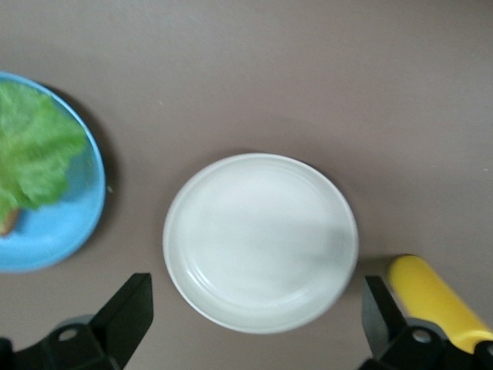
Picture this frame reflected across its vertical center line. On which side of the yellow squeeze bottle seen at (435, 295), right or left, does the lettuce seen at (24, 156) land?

Right

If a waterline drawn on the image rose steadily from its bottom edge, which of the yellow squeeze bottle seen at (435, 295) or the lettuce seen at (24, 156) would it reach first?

The yellow squeeze bottle

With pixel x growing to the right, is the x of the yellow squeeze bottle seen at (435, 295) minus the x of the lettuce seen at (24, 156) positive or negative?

Positive

